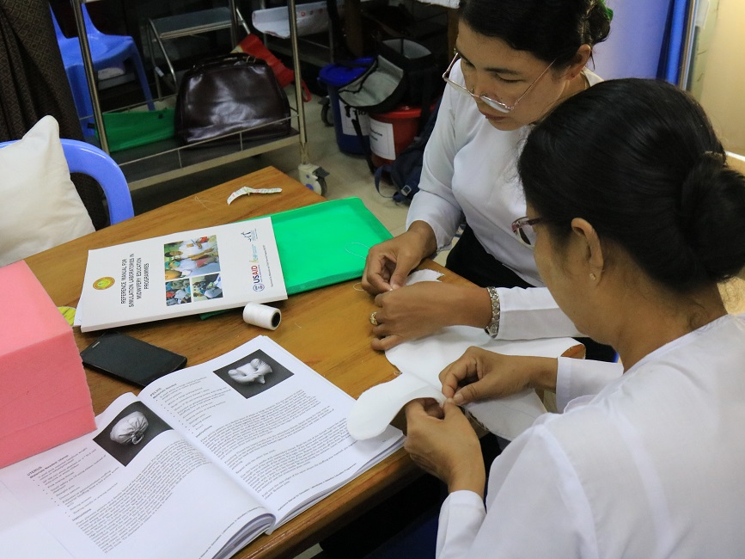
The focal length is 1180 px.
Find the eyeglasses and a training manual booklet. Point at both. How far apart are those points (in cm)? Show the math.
Eyeglasses: at (485, 97), depth ≈ 164.4 cm
Training manual booklet: at (180, 275), depth ≈ 161.7 cm
Difference in the image plane ≈ 48.5 cm
Depth difference = 164.4 - 161.7 = 2.7 cm
Straight-line distance = sqrt(difference in the image plane^2 + depth difference^2) = sqrt(48.5^2 + 2.7^2) = 48.6 cm
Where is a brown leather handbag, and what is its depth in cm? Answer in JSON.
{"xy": [230, 101], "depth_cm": 305.9}
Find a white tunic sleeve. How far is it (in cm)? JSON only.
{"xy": [439, 179], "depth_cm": 190.7}
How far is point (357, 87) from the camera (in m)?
3.165
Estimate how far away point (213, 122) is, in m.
3.037
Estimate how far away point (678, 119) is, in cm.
122.2
